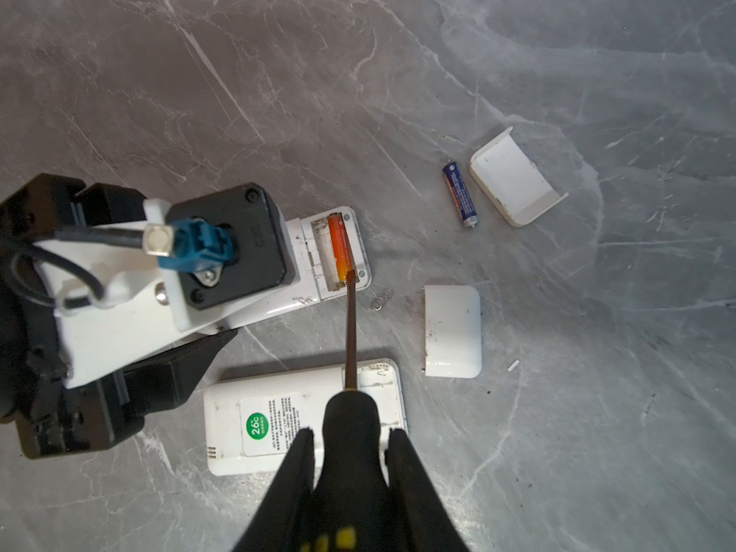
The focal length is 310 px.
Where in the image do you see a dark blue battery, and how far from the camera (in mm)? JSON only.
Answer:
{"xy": [459, 193], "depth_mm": 208}

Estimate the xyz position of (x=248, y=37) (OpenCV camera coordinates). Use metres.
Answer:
(-0.099, -0.184, 0.245)

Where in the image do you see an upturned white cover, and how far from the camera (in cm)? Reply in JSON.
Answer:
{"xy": [516, 180], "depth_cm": 21.3}

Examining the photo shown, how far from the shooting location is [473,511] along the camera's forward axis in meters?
0.195

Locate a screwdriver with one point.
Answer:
(351, 329)

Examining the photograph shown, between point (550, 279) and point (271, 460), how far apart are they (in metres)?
0.205

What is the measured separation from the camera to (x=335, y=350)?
0.212 meters

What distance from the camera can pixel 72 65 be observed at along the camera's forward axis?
259 millimetres

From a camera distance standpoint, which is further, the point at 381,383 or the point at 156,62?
the point at 156,62

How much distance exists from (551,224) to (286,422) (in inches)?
8.18

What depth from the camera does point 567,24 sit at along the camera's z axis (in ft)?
0.734

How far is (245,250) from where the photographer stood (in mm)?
90

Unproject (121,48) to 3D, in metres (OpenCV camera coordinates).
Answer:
(-0.218, -0.189, 0.256)

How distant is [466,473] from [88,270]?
214 mm

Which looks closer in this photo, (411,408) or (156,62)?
(411,408)

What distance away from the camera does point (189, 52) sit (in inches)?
9.80

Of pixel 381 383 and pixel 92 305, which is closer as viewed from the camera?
pixel 92 305

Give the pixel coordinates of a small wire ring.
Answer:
[378,303]

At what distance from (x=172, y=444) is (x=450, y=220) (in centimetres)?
24.5

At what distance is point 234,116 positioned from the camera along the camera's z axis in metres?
0.238

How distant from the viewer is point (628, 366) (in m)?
0.197
